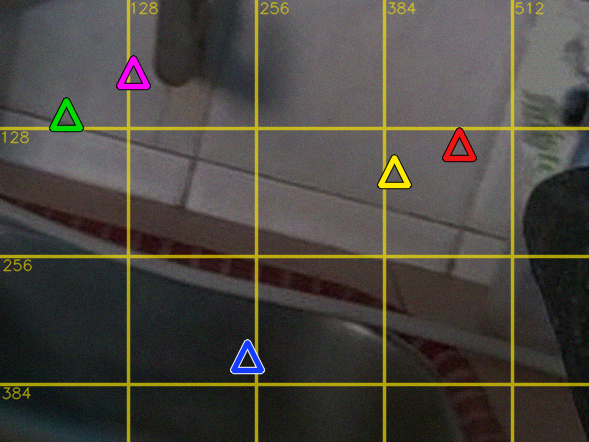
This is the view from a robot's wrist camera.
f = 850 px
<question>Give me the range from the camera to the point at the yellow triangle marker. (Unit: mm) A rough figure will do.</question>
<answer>~588mm.</answer>
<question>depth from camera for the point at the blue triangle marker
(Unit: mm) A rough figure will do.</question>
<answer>~524mm.</answer>
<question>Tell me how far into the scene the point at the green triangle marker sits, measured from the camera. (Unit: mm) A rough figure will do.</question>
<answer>~564mm.</answer>
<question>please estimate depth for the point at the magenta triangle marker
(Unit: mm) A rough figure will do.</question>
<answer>~557mm.</answer>
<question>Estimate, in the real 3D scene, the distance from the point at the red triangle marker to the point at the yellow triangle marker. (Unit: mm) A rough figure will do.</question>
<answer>~47mm.</answer>
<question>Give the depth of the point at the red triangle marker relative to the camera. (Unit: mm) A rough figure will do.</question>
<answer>~584mm.</answer>
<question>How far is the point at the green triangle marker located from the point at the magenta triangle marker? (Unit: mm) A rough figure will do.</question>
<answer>~56mm.</answer>
